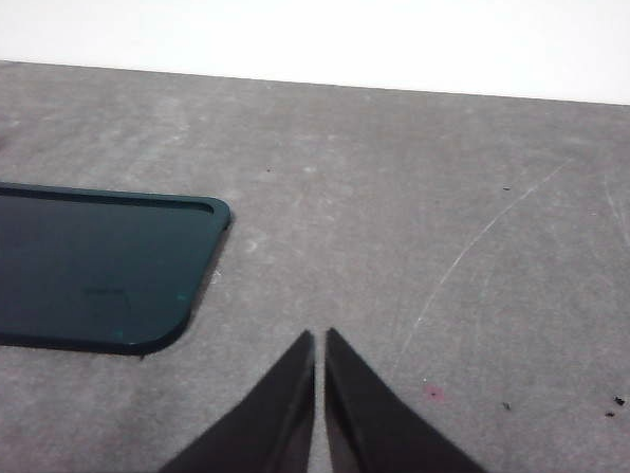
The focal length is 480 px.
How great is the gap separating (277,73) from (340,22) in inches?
4.44

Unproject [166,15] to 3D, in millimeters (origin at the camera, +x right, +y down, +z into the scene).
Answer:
(-203, -303, 654)

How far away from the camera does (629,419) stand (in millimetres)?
244

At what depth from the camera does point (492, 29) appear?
24.83 inches

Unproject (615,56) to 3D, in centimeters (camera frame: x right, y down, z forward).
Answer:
(40.3, -24.1, 63.7)

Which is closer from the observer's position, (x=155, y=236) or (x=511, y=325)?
(x=511, y=325)

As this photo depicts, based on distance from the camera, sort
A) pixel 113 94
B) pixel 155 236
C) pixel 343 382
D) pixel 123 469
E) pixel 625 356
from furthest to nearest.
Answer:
1. pixel 113 94
2. pixel 155 236
3. pixel 625 356
4. pixel 123 469
5. pixel 343 382

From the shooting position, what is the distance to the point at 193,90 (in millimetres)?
637

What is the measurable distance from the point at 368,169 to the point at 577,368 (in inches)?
10.21

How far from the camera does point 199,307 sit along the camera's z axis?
0.298 meters

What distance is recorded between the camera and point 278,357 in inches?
10.54

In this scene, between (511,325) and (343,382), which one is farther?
(511,325)

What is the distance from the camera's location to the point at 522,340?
0.943ft

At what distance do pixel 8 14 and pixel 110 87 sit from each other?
20.2 cm

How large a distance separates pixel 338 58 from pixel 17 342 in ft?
1.785

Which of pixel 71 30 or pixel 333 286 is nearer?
pixel 333 286

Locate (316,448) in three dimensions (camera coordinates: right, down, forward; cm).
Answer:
(0.1, 9.8, 22.3)

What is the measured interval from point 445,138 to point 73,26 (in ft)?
1.766

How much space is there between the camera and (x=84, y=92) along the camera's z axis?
609 millimetres

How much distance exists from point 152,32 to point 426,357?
1.987ft

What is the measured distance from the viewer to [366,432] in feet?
0.250

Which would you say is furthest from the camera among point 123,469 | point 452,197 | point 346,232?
point 452,197

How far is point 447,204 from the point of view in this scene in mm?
418
